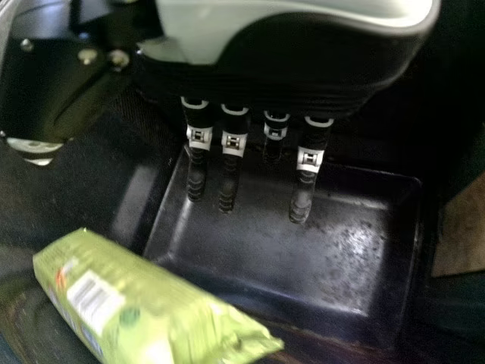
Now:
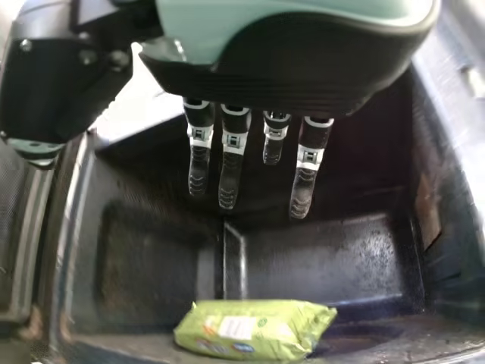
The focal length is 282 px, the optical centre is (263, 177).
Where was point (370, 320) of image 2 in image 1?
[319, 333]
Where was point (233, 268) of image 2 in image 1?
[174, 202]
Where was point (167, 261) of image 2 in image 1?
[85, 160]
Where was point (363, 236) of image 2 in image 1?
[348, 223]
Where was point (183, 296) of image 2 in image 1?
[92, 213]
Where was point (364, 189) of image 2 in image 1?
[374, 164]
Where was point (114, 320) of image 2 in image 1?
out of view
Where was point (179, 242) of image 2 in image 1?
[112, 142]
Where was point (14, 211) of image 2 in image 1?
out of view
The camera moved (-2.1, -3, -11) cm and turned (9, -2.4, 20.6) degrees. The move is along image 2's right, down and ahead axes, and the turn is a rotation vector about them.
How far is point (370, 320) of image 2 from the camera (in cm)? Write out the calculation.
Same point in image 1: (319, 333)
Lens distortion: too large to triangulate
Depth: about 33.2 cm
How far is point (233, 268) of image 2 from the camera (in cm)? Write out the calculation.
Same point in image 1: (174, 202)
Lens distortion: small
With the camera's turn undone = (174, 202) rotated by (-9, 2.4, -20.6) degrees = (206, 275)
Disparity in x = 206 - 233 = -27 px
Pixels from centre = 206 - 263 = -57 px
Depth = (focal length * move right - pixels from centre * move ahead) / disparity = (282 * (-2.1) - (-57) * (-11)) / (-27) = (-592.2 - 627) / (-27) = -1219.2 / (-27) = 45.2 cm
